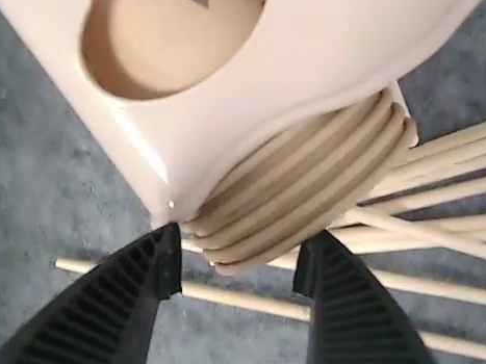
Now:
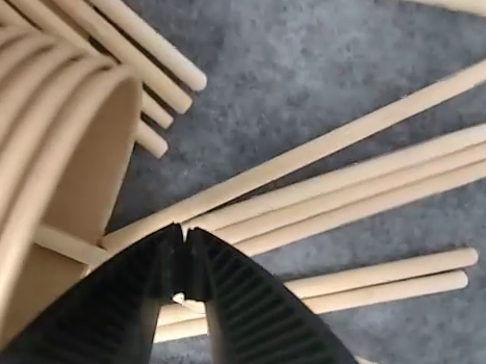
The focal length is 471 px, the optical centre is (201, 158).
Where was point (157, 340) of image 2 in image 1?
[419, 241]
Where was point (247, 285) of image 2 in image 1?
on the gripper
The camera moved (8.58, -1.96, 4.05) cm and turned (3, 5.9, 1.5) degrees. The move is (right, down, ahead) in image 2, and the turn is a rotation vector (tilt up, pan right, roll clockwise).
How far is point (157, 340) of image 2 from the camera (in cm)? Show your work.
In image 1: (419, 241)
Lens distortion: small
Corrected for the turn = (419, 241) rotated by (-3, -5.9, -1.5) degrees = (367, 258)
Parallax in x = 367 − 157 = 210 px
Pixels from centre = 367 − 201 = 166 px
Depth = (focal length × move right − pixels from centre × move ahead) ÷ parallax = (471 × 8.58 − 166 × 4.05) ÷ 210 = (4041.18 − 672.3) ÷ 210 = 3368.88 ÷ 210 = 16.0 cm
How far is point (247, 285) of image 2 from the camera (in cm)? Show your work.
In image 1: it moves with the camera, so can't triangulate
Depth by eye ≈ 10.6 cm
